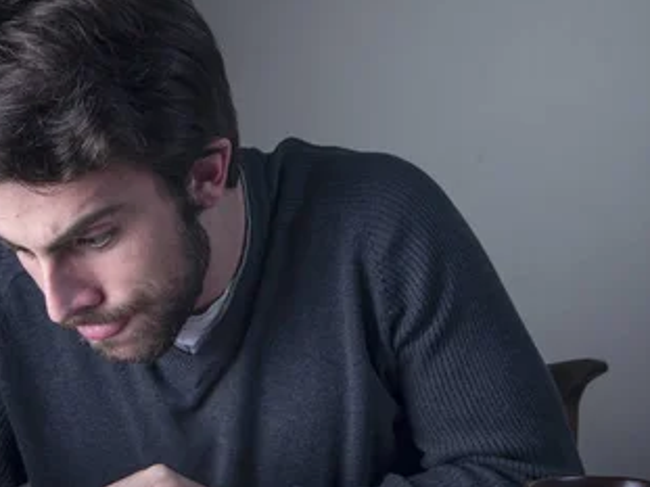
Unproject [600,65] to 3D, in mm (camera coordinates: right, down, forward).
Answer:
(441, -283, 2260)

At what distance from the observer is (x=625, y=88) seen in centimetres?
226

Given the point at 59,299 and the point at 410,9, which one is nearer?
the point at 59,299

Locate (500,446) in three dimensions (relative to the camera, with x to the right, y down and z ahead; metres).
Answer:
(0.16, 0.18, 1.25)

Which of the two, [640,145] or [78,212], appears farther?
[640,145]

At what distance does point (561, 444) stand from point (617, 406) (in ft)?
3.43

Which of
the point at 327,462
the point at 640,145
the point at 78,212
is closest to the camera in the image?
the point at 78,212

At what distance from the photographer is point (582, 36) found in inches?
89.1

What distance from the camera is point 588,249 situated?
2278mm

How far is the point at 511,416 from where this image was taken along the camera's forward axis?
1.27 m

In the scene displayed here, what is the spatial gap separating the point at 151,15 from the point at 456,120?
1050 mm

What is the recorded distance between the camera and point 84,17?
1.25 meters

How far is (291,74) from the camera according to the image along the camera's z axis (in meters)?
2.28

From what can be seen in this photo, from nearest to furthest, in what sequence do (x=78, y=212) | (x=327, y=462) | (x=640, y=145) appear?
1. (x=78, y=212)
2. (x=327, y=462)
3. (x=640, y=145)

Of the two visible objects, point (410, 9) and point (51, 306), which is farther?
point (410, 9)

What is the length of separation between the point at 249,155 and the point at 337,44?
31.6 inches

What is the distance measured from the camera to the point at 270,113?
2290 mm

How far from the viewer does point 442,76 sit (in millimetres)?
2279

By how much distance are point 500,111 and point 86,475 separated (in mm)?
1079

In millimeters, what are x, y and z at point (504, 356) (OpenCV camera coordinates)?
(168, 106, 1311)

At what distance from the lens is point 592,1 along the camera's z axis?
7.40 feet

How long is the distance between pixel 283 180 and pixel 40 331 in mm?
302

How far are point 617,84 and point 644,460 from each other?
0.61 meters
